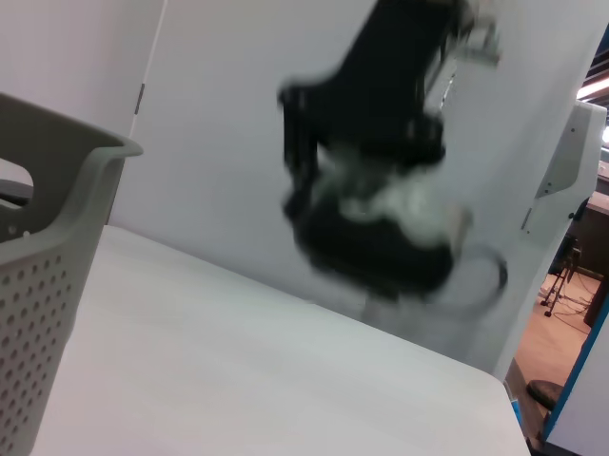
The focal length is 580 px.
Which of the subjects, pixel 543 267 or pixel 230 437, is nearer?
pixel 230 437

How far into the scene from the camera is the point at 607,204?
431.7 cm

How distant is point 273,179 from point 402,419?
39.9 centimetres

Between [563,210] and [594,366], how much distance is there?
0.91 metres

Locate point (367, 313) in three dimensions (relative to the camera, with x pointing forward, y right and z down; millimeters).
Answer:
(851, 102, 121)

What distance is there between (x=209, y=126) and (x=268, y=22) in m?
0.17

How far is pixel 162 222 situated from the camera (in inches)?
34.21

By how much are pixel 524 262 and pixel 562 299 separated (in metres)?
3.62

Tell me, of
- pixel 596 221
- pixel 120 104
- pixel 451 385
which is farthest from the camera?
pixel 596 221

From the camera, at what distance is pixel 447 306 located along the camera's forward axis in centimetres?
95.4

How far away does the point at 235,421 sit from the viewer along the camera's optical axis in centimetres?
45.7

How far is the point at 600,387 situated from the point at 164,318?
213.8 centimetres

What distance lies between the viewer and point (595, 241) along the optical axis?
15.800 feet

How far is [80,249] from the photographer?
293mm

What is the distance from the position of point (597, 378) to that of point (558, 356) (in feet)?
4.82

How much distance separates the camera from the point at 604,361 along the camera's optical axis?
7.259ft

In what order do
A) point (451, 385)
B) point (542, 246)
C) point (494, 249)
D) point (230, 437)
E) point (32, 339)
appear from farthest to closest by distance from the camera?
point (542, 246), point (494, 249), point (451, 385), point (230, 437), point (32, 339)

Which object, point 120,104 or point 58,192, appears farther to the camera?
point 120,104

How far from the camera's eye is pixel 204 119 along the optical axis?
2.728ft

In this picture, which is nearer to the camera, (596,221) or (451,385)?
(451,385)

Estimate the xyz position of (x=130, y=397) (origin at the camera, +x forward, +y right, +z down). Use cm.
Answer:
(44.2, -12.6, 12.6)

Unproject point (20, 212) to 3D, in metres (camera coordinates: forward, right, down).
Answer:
(0.355, -0.168, -0.012)

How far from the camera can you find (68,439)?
372 mm
